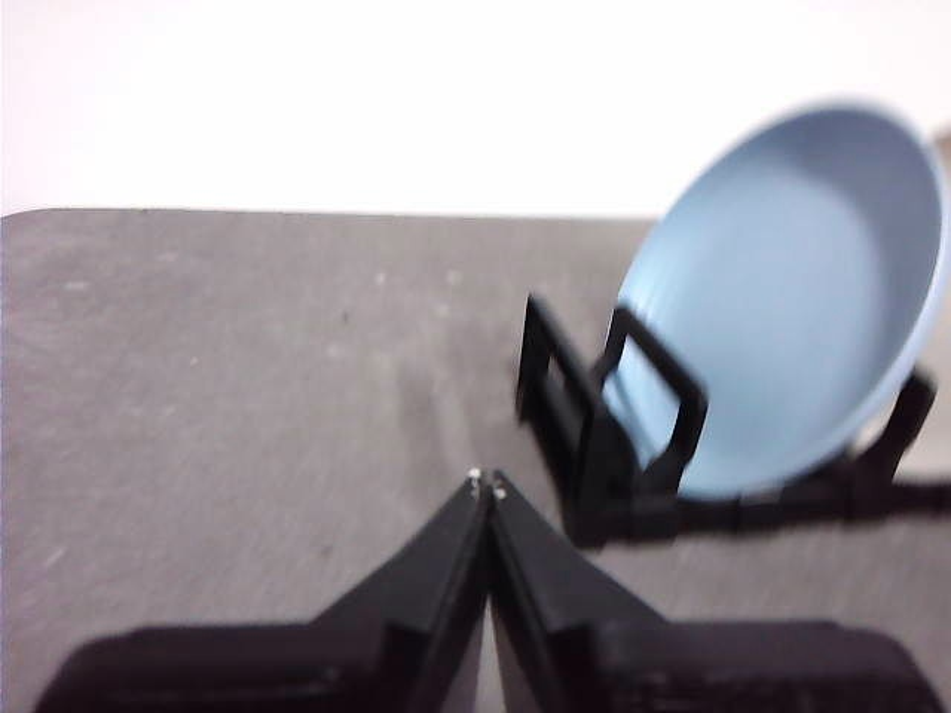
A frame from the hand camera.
The forward distance from the fingertips along the gripper's axis to the blue plate at (795, 296) is 0.22 m.
The left/right gap between the gripper fingers and the blue plate at (795, 296) measures 0.16 m to the right.
